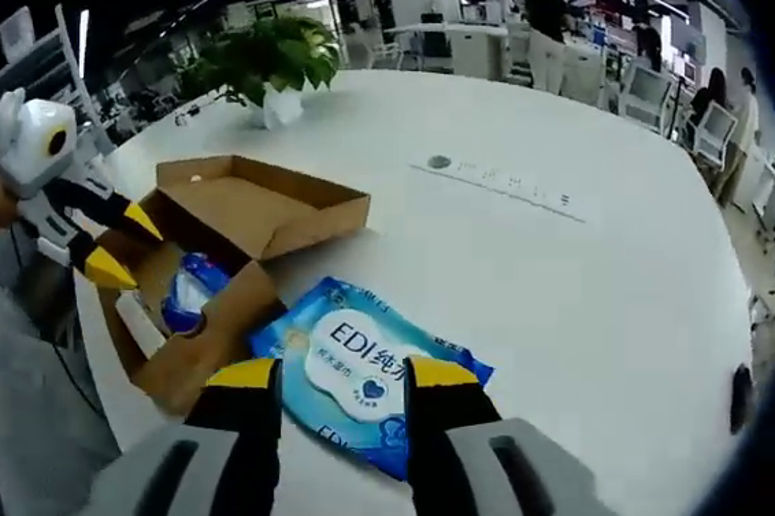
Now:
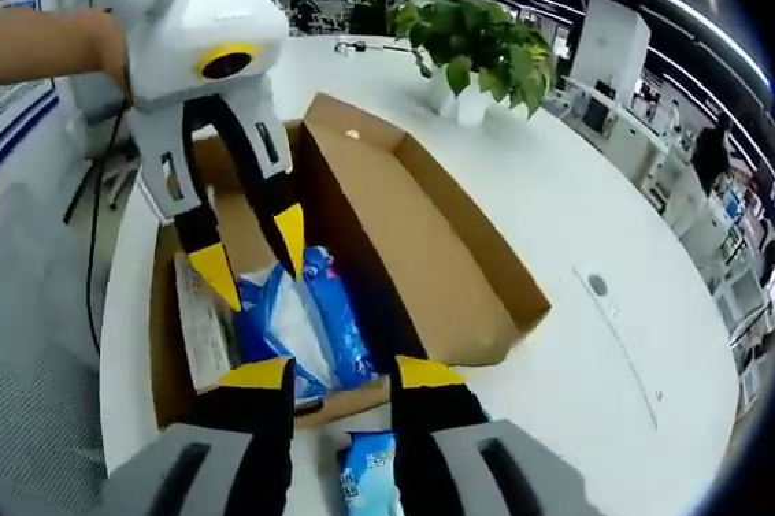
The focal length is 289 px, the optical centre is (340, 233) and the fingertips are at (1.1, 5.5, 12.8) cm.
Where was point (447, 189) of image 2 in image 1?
[269, 173]
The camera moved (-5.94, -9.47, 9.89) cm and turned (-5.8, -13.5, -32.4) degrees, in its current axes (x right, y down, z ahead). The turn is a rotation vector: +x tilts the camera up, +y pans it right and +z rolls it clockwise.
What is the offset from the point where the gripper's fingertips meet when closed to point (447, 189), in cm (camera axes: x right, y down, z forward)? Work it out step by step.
Match in image 1: (269, 173)
Lens distortion: too large to triangulate
Estimated depth ≈ 32.1 cm
Right of the camera ≈ 12.5 cm
Down from the camera ≈ -5.2 cm
Offset = (right, down, depth) − fingertips = (12.5, -5.2, 32.1) − (1.1, 5.5, 12.8) = (11.4, -10.7, 19.3) cm
Between the fingers? no
